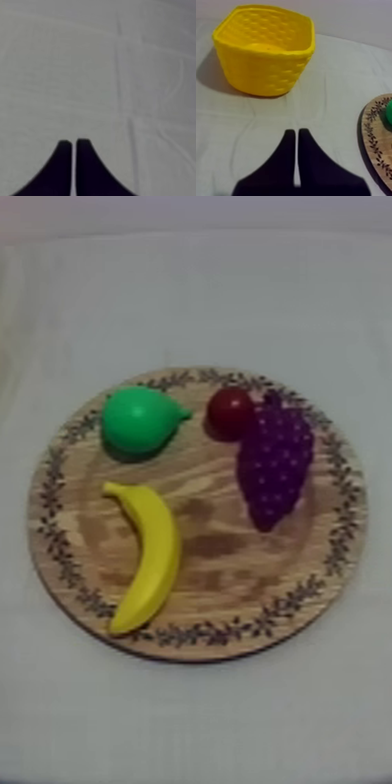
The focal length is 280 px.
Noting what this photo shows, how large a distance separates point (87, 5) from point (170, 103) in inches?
10.45

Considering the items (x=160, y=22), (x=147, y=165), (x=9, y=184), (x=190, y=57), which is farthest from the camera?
(x=160, y=22)

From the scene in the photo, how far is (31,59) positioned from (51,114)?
10.2 centimetres

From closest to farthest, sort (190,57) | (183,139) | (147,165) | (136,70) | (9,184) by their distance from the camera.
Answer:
(9,184) → (147,165) → (183,139) → (136,70) → (190,57)

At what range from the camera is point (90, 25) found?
481 mm

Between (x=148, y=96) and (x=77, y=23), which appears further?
(x=77, y=23)

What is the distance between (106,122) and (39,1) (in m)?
0.290

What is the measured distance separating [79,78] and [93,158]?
0.964 feet

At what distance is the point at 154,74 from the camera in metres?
0.435

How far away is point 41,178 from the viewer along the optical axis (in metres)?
0.078

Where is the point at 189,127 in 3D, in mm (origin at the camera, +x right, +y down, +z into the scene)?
(130, 43, 375)

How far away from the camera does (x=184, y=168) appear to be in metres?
0.325

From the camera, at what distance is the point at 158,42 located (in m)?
0.503

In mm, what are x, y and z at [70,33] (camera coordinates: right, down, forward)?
(-45, -108, 450)

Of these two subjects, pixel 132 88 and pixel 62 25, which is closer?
pixel 132 88

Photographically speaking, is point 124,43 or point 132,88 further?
point 124,43

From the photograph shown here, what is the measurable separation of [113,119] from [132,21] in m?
0.257

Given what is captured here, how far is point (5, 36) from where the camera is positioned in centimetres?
40.5

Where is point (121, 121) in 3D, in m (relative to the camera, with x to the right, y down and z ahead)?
(0.030, 0.030, 0.352)

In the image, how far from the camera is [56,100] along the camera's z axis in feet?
1.135

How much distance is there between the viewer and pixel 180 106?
0.399m

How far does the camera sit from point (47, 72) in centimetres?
37.5

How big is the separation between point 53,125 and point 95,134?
5.1cm
